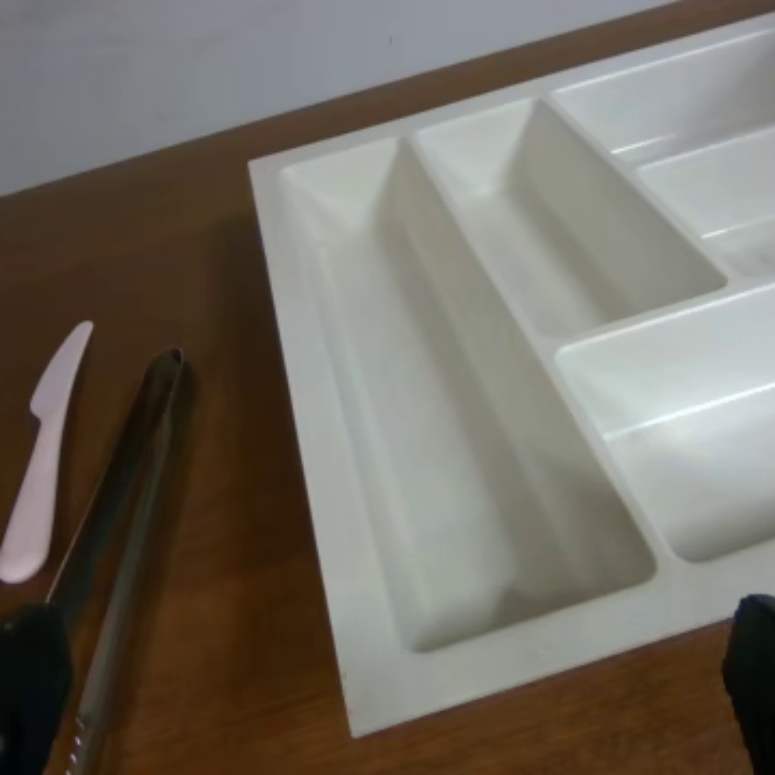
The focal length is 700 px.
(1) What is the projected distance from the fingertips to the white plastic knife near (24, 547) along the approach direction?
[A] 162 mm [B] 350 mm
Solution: [A] 162 mm
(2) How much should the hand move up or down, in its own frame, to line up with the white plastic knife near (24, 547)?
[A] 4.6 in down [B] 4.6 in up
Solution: [A] 4.6 in down
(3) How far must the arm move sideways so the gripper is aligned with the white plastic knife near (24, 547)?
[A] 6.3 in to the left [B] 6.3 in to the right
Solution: [A] 6.3 in to the left
